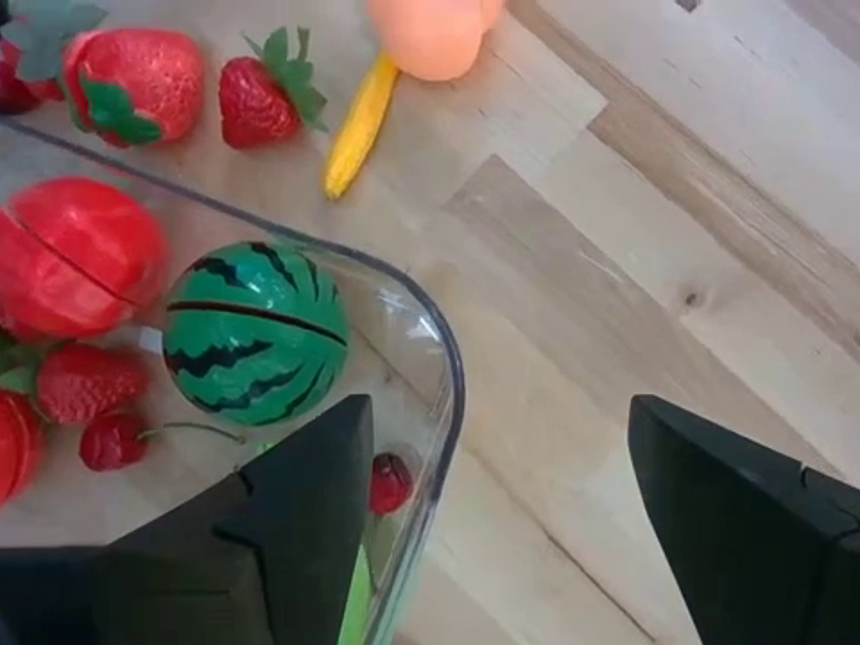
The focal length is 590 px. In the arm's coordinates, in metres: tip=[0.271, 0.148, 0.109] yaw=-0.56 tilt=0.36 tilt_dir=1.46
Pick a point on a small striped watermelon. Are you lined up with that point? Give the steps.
Small striped watermelon: pixel (255, 339)
Going straight down, the gripper lands at: (540, 357)
Gap right in the picture ≈ -0.084 m
Gap up in the picture ≈ 0.010 m
Picture right, in the arm's axes = (cos(yaw), sin(yaw)) = (cos(-0.56), sin(-0.56)) = (0.847, -0.531)
Picture up, in the arm's axes = (-sin(yaw), cos(yaw)) = (0.531, 0.847)
Move = gap right × picture right + gap up × picture up = -0.084 × (0.847, -0.531) + 0.010 × (0.531, 0.847) = (-0.066, 0.053) m
Goal = tip + move = (0.271, 0.148) + (-0.066, 0.053) = (0.205, 0.201) m
Length of the move = √((-0.066)² + 0.053²) = 0.085 m
Lined up (within 0.02 m)? 0.085 ≥ 0.02, so no
